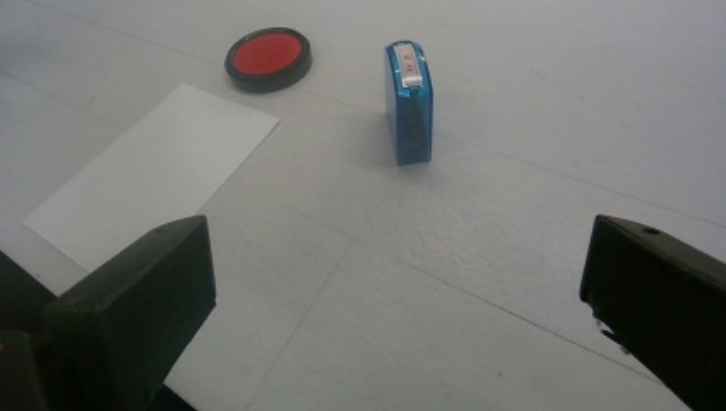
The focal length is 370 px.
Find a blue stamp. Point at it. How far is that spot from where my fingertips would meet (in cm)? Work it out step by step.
Where the fingertips would meet: pixel (391, 226), depth ~ 11.2 cm
Blue stamp: pixel (410, 101), depth ~ 19.4 cm
Forward = object depth - fingertip depth = 19.4 - 11.2 = 8.2 cm
Right of the fingertips ~ 1.6 cm
Down from the fingertips ~ -6.0 cm
Straight-line distance = sqrt(forward**2 + right**2 + down**2) = sqrt(8.2**2 + 1.6**2 + (-6.0)**2) = 10.3 cm
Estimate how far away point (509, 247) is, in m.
0.195
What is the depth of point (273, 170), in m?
0.243
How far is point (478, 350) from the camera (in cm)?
16.9
